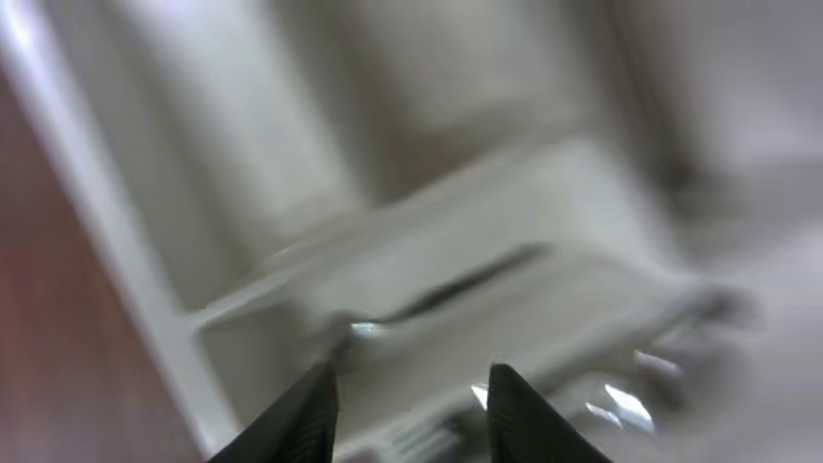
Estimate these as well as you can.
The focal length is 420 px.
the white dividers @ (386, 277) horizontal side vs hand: Left.
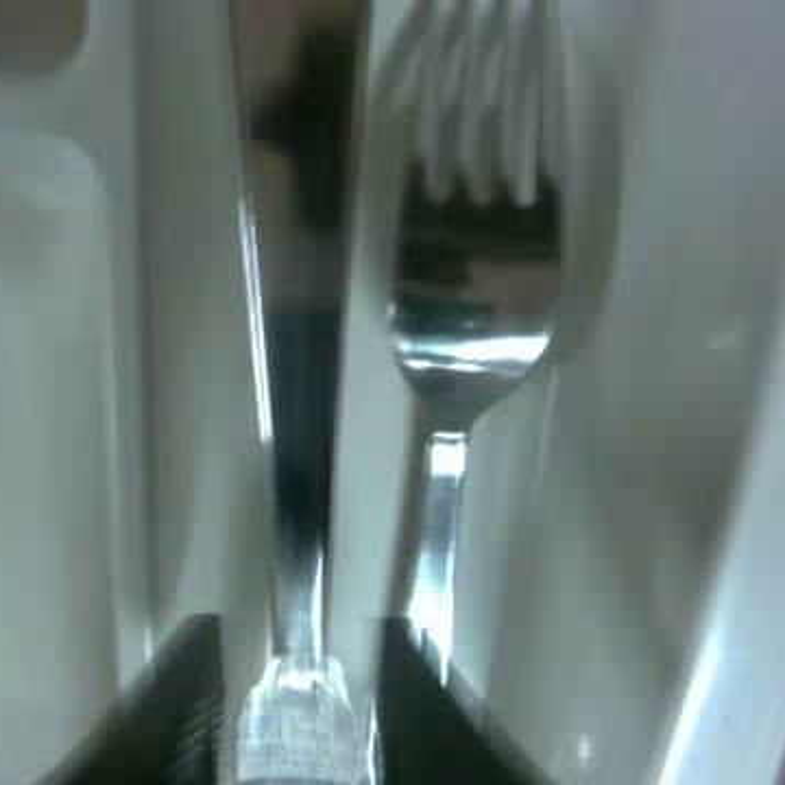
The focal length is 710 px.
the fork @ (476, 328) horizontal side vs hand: Right.
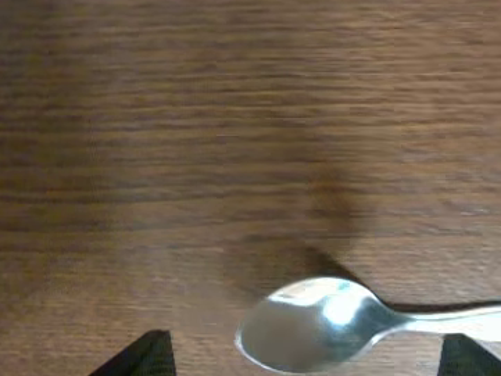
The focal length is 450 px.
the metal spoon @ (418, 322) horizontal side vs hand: Right.
